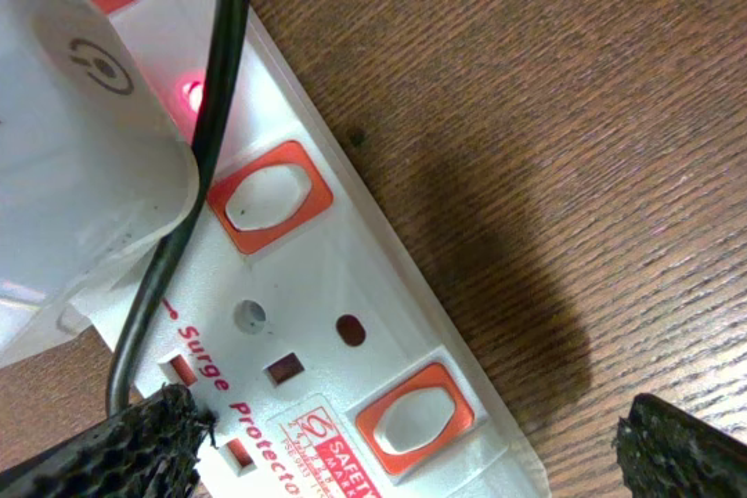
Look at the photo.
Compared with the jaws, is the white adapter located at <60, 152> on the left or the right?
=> Left
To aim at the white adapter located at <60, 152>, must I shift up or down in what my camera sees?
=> Up
